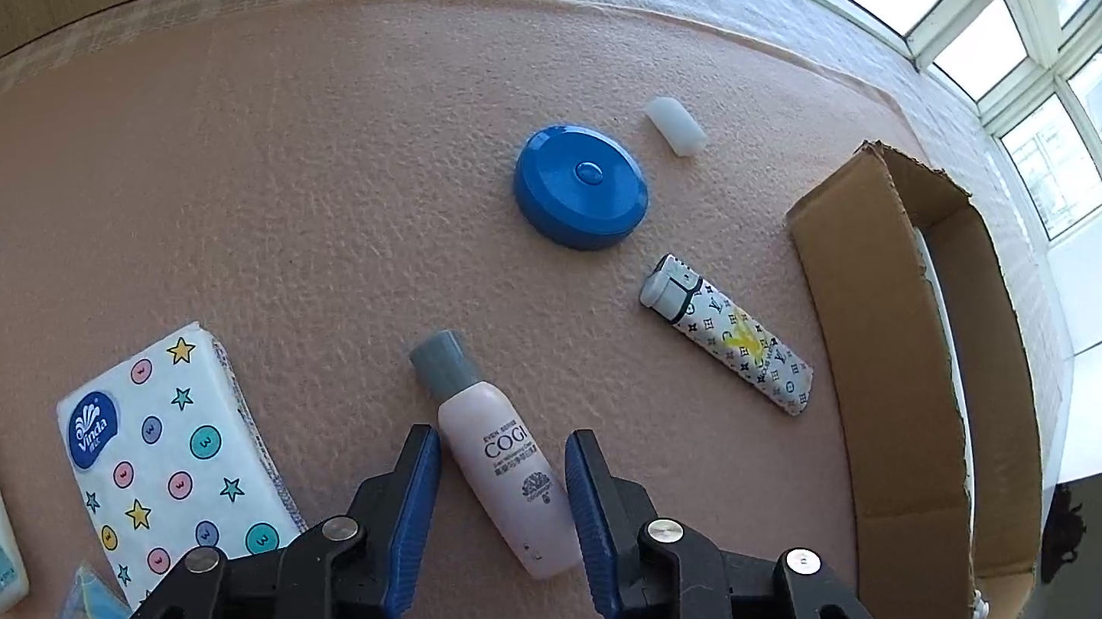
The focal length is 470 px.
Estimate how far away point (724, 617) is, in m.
0.054
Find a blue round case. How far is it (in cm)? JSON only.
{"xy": [579, 196], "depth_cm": 15.6}
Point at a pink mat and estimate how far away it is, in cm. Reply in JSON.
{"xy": [316, 162], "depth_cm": 15.3}
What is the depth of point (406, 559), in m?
0.079
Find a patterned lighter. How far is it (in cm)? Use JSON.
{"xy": [728, 334], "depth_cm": 15.5}
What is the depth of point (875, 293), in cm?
14.8
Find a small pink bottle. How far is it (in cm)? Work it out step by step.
Location: (500, 468)
Edge pixels: (464, 477), (532, 435)
Span in the image = sqrt((532 - 464)**2 + (477 - 435)**2) = 80 px
True span ~ 2.1 cm
Depth = focal length * true span / span in the image = 470 * 2.1 / 80 = 12.3 cm
